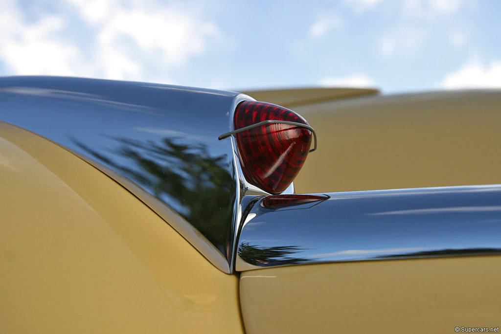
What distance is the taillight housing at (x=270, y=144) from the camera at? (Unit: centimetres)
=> Approximately 74 centimetres.
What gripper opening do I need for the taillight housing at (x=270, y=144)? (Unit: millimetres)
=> Approximately 98 millimetres.
